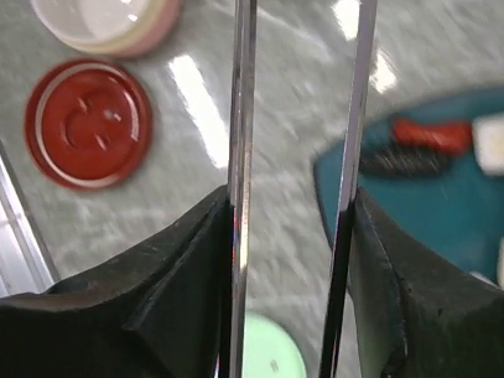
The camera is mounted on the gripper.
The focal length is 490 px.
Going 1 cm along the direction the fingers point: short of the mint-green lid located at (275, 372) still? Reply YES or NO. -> YES
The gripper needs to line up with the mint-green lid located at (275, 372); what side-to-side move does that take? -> Best guess: 2.2 cm to the left.
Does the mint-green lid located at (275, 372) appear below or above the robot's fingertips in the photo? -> The mint-green lid located at (275, 372) appears below the robot's fingertips in the photo.
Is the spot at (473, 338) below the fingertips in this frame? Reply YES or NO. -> YES.
